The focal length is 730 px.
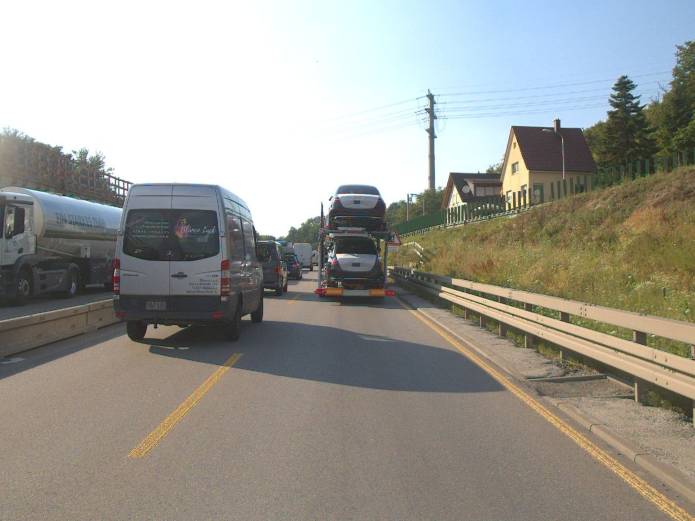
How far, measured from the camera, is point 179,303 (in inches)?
456

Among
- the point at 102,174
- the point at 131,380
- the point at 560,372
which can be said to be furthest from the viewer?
the point at 102,174

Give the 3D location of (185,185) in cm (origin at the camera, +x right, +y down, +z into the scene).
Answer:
(-259, -115, 1173)

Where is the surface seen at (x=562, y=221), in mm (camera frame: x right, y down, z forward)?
(11333, -1954, 38472)

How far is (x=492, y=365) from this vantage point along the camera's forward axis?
10.4m

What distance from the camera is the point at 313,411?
7285 mm

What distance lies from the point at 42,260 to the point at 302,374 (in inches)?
659

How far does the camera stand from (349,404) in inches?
300

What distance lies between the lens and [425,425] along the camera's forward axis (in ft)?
22.4

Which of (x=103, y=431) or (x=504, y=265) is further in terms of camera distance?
(x=504, y=265)

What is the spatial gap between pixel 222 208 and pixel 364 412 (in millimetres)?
5764

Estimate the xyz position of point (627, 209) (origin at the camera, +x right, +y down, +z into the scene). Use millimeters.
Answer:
(12560, -2177, 32751)

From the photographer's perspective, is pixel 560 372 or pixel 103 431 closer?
pixel 103 431

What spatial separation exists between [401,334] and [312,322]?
10.3 feet

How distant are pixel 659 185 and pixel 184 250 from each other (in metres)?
26.8

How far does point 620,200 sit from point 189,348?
28.1 metres

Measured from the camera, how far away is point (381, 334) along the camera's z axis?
14.5 metres

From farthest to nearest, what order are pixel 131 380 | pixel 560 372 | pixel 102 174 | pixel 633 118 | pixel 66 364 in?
pixel 633 118
pixel 102 174
pixel 66 364
pixel 560 372
pixel 131 380

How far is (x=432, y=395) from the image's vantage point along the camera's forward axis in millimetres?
8188

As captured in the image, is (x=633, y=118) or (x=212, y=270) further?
(x=633, y=118)

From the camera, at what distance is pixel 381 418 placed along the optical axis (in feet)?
23.1

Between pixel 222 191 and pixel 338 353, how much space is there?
3200 mm

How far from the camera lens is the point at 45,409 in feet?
23.8
